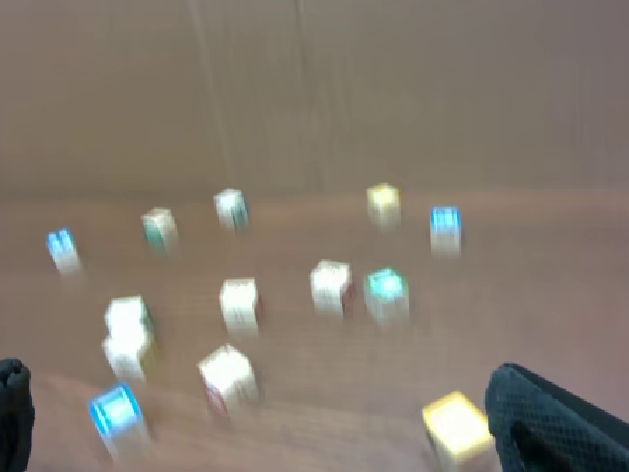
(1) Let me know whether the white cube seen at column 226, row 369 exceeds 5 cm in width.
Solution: no
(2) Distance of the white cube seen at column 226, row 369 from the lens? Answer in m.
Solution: 0.340 m
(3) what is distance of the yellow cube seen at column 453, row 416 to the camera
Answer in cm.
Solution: 27.2 cm
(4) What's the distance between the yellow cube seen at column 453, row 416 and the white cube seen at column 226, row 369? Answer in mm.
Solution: 159 mm
